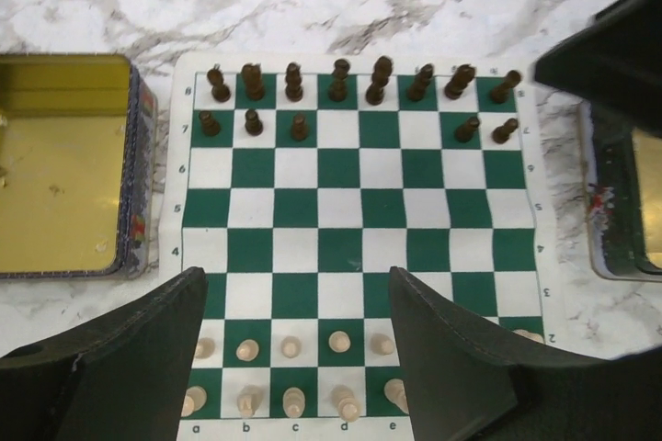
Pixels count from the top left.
In the left-right direction, the gold tin at (47,218) is displaced from the claw by 21 cm left.
The lateral correction needed for the dark brown pawn at (502,132) is to the right.
From the end effector fingertips to the board at (293,215) it is 19 cm.
The approach depth from the fingertips to the gold tin at (47,218) is about 14 cm.
